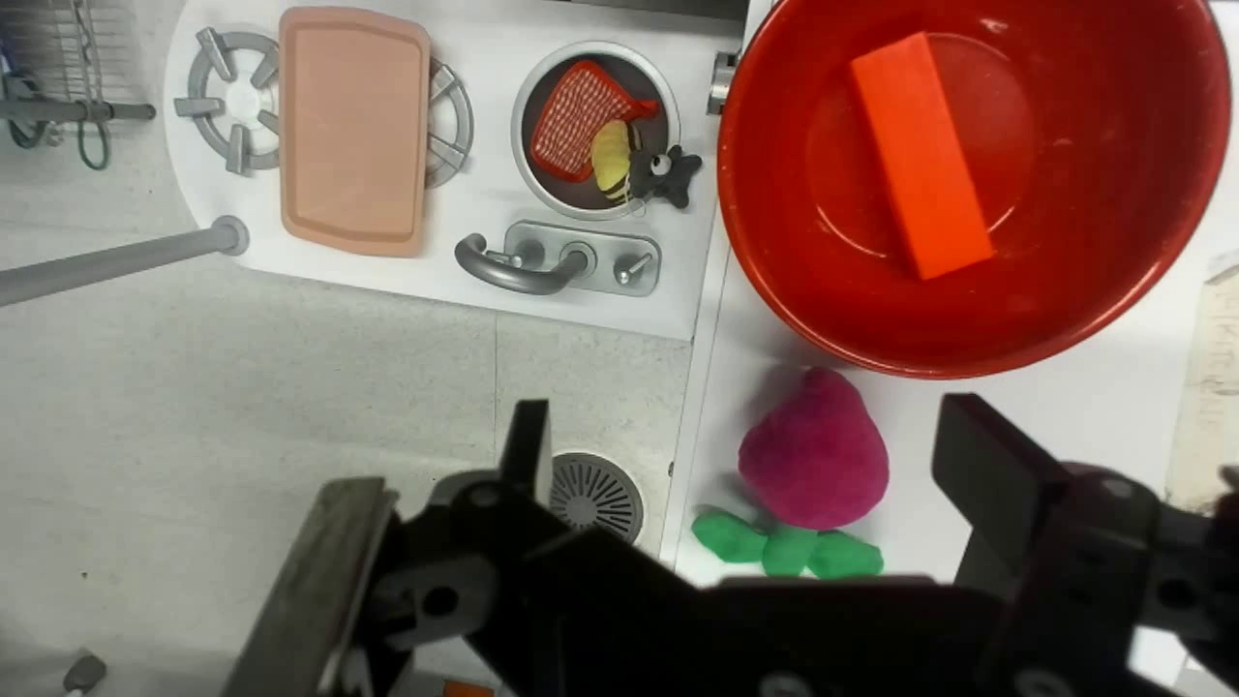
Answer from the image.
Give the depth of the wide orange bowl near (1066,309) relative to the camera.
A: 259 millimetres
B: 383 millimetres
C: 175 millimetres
A
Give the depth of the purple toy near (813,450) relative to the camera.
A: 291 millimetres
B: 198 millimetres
A
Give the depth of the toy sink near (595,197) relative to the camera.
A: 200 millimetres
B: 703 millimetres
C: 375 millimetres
B
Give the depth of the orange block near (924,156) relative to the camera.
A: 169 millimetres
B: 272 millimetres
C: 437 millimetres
B
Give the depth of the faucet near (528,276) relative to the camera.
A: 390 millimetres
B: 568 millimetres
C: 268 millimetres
B
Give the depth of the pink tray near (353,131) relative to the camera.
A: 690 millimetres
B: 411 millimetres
A
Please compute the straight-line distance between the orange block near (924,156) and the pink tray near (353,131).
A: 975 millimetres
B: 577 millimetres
B
